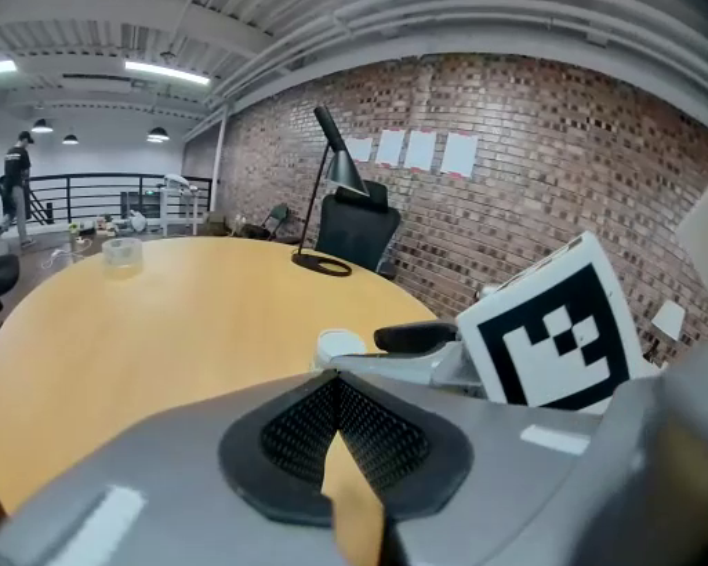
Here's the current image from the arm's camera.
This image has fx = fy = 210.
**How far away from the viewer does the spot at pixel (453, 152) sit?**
4 ft

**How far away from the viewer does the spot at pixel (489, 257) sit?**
4 ft

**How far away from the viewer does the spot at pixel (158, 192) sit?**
9 ft

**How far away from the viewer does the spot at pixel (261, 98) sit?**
8 ft

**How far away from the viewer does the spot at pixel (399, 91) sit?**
4 ft

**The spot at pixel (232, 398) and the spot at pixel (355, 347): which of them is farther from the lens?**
the spot at pixel (355, 347)

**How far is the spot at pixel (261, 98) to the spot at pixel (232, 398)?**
13 ft

